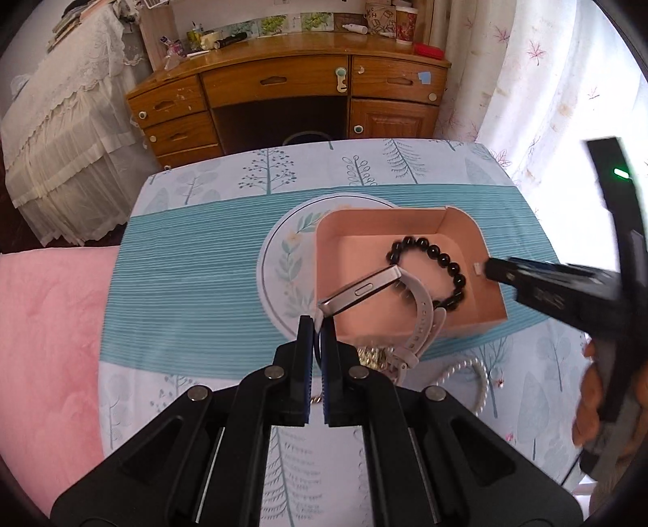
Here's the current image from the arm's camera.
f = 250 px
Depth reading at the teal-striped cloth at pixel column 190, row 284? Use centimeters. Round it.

25 cm

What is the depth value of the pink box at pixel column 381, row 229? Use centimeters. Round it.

26 cm

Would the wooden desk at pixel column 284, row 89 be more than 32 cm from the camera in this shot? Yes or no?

yes

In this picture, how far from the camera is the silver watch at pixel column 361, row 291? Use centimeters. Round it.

12 cm

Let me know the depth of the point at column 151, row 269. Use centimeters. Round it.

27 cm

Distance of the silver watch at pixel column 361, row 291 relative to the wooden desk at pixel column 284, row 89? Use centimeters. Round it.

81 cm

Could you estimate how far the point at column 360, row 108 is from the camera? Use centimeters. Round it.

74 cm

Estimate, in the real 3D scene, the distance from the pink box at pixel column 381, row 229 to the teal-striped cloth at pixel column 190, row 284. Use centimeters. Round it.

22 cm

